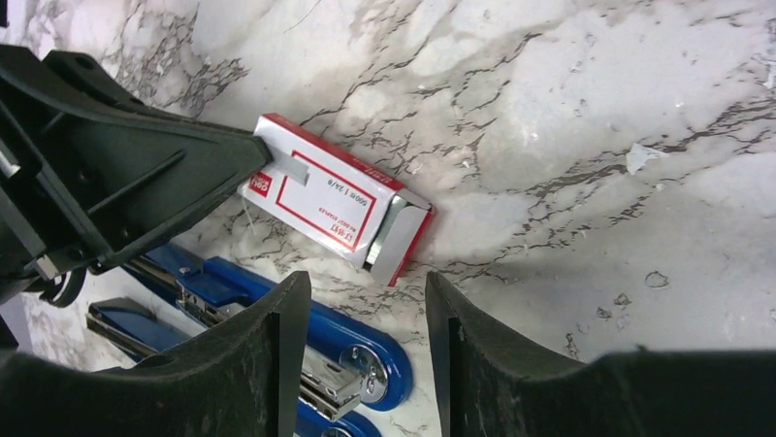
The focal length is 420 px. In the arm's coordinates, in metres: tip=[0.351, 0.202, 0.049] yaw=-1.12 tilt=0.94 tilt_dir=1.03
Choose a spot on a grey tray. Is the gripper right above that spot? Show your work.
Grey tray: at (385, 235)
Going straight down, the gripper lands at: (421, 265)
Gap right in the picture ~ -0.009 m
Gap up in the picture ~ 0.013 m
Picture right, in the arm's axes = (cos(yaw), sin(yaw)) = (cos(-1.12), sin(-1.12)) = (0.436, -0.900)
Picture up, in the arm's axes = (-sin(yaw), cos(yaw)) = (0.900, 0.436)
Move = gap right * picture right + gap up * picture up = -0.009 * (0.436, -0.900) + 0.013 * (0.900, 0.436) = (0.008, 0.014) m
Goal = tip + move = (0.351, 0.202) + (0.008, 0.014) = (0.359, 0.216) m
Length of the move = sqrt(0.008**2 + 0.014**2) = 0.016 m
Lined up (within 0.02 m)? 0.016 < 0.02, so yes
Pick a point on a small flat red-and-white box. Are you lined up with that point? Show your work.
Small flat red-and-white box: at (325, 196)
Going straight down, the gripper lands at: (421, 265)
Gap right in the picture ~ -0.034 m
Gap up in the picture ~ 0.029 m
Picture right, in the arm's axes = (cos(yaw), sin(yaw)) = (cos(-1.12), sin(-1.12)) = (0.436, -0.900)
Picture up, in the arm's axes = (-sin(yaw), cos(yaw)) = (0.900, 0.436)
Move = gap right * picture right + gap up * picture up = -0.034 * (0.436, -0.900) + 0.029 * (0.900, 0.436) = (0.011, 0.043) m
Goal = tip + move = (0.351, 0.202) + (0.011, 0.043) = (0.362, 0.245) m
Length of the move = sqrt(0.011**2 + 0.043**2) = 0.044 m
Lined up (within 0.02 m)? 0.044 >= 0.02, so no
